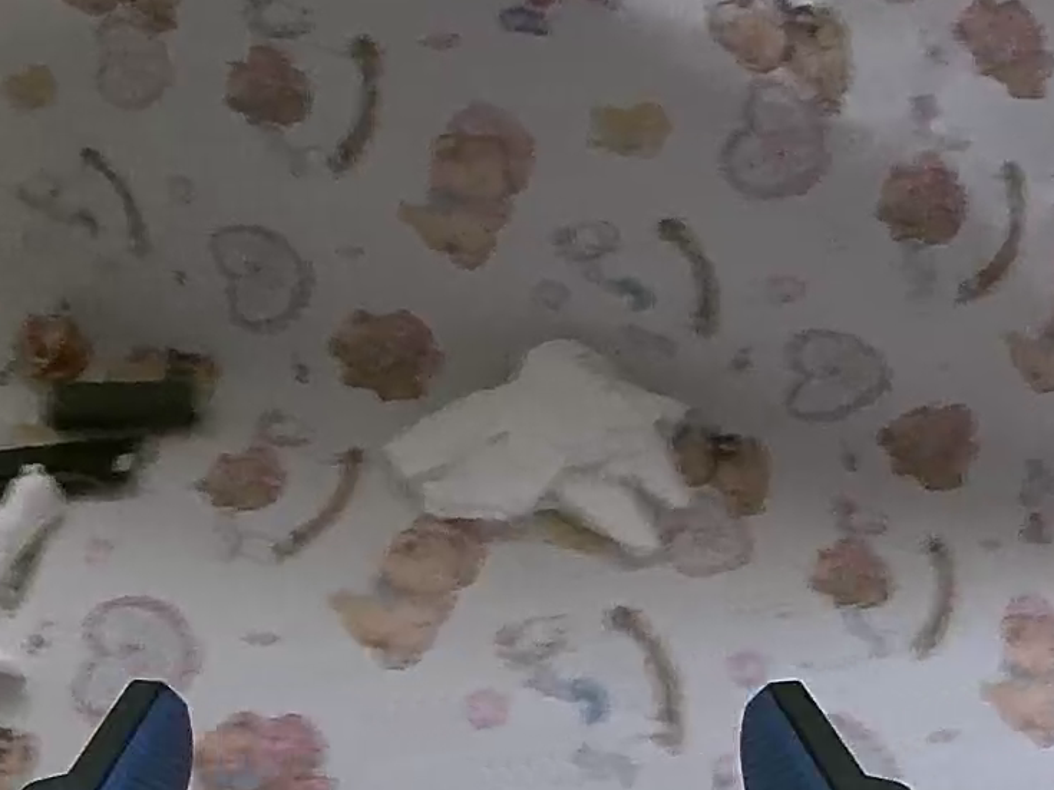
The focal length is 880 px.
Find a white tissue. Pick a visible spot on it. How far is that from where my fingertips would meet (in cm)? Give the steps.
Where the fingertips would meet: pixel (475, 701), depth ≈ 12.9 cm
White tissue: pixel (577, 440), depth ≈ 23.0 cm
Ahead = object depth - fingertip depth = 23.0 - 12.9 = 10.1 cm
Right of the fingertips ≈ 2.7 cm
Down from the fingertips ≈ -4.1 cm
Distance = √(ahead² + right² + down²) = √(10.1² + 2.7² + (-4.1)²) = 11.2 cm
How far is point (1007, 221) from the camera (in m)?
0.191
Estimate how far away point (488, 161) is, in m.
0.209
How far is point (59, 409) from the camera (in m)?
0.242
